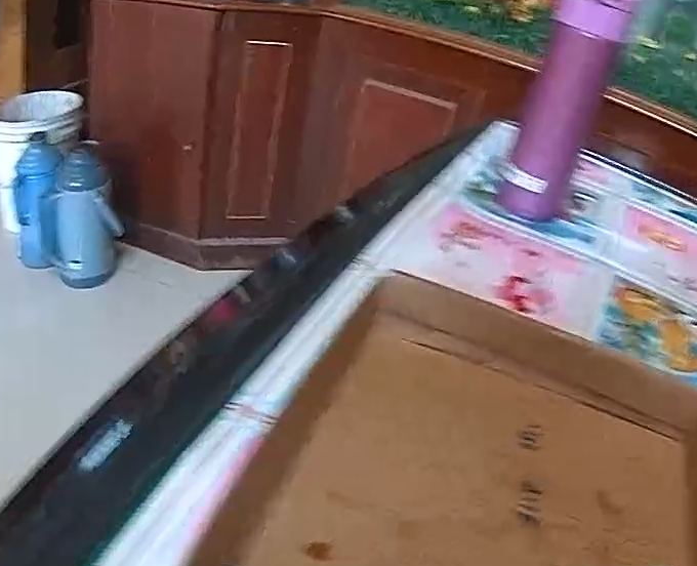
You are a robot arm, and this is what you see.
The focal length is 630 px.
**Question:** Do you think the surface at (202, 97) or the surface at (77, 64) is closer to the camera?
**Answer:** the surface at (202, 97)

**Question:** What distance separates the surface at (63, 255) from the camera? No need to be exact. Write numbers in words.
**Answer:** one hundred fifty-four centimetres

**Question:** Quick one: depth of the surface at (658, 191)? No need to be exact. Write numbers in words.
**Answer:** sixty-three centimetres

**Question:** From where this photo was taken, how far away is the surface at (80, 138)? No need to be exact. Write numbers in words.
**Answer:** one hundred sixty-seven centimetres

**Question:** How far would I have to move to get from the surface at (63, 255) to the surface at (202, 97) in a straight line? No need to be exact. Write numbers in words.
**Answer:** fifty-four centimetres

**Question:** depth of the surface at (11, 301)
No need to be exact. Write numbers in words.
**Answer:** one hundred fifty-one centimetres

